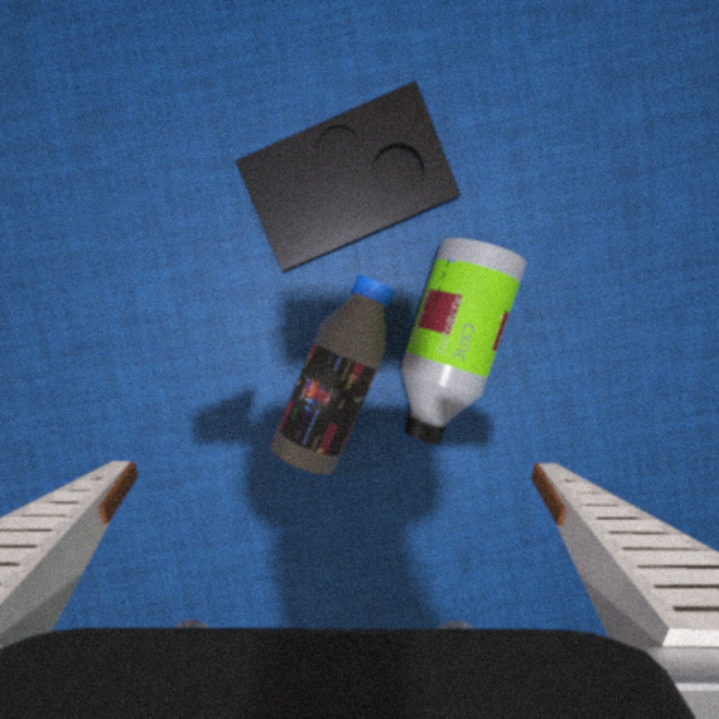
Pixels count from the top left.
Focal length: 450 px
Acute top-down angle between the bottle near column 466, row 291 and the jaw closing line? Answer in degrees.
73
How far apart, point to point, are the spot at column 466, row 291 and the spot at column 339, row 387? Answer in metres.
0.109
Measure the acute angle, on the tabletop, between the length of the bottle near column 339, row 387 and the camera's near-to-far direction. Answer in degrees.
26
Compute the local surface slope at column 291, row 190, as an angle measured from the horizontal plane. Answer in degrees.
0
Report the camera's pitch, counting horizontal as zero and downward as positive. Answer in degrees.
85
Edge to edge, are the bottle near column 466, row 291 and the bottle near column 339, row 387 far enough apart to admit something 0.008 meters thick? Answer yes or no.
Yes
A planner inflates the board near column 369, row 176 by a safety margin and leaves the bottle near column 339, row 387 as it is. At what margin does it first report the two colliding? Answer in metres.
0.029
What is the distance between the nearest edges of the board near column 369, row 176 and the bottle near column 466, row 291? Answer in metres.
0.030
